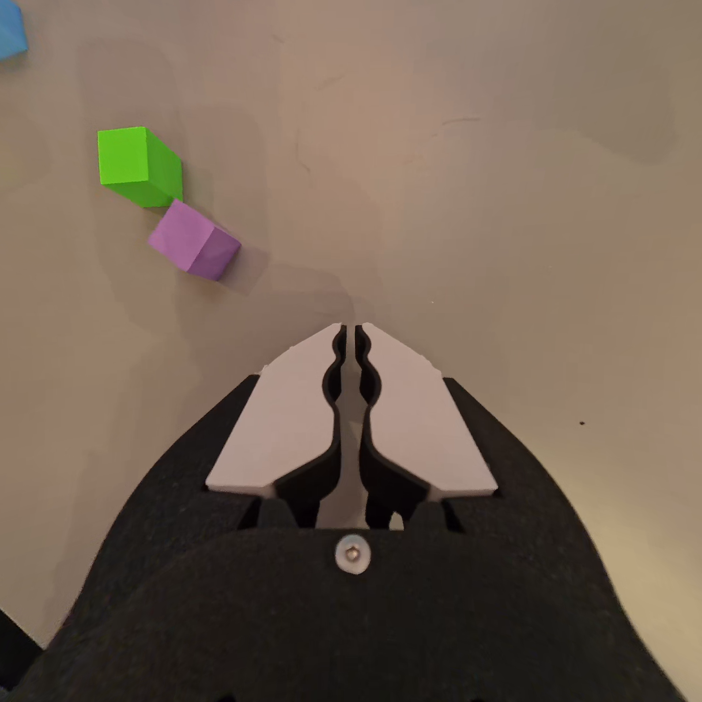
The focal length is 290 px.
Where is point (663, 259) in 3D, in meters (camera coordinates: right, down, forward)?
(0.147, -0.043, 0.138)

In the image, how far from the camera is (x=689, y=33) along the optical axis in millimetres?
133

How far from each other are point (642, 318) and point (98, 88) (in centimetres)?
31.2

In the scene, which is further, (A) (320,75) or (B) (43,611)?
(B) (43,611)

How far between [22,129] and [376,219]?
0.216m

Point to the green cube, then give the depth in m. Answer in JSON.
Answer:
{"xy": [137, 165], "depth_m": 0.139}

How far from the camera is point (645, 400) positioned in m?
0.141

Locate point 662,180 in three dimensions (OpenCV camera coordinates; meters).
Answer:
(0.145, -0.079, 0.137)

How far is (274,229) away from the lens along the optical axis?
0.523 ft

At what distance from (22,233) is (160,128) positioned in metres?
0.106

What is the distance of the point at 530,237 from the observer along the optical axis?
0.145 m

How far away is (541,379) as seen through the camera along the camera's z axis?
146 millimetres

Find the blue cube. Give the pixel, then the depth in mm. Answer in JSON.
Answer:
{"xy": [9, 33], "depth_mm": 162}

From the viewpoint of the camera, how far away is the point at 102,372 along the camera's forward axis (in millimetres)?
173

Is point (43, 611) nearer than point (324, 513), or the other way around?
point (324, 513)

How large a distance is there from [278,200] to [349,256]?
0.049m

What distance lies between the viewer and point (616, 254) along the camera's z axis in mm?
140

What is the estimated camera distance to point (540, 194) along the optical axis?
0.143 meters
